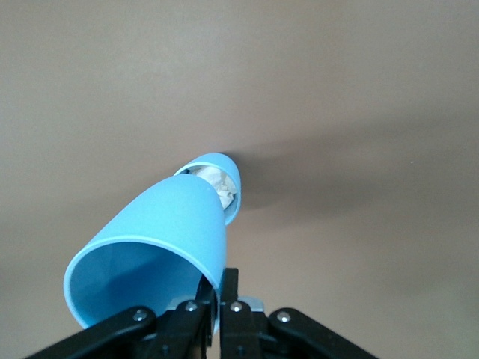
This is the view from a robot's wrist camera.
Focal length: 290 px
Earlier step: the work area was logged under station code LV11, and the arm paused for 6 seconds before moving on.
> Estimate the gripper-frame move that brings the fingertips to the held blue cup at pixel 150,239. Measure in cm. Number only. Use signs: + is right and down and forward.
[-2.8, -3.9, -3.5]
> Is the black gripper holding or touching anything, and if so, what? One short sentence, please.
The gripper is holding a blue cup by its rim.
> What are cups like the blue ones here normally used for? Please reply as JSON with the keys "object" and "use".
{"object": "blue cup", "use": "holding drinks"}
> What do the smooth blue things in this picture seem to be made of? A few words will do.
Smooth, hard plastic
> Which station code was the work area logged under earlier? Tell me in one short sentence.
The work area was logged under station code LV11.
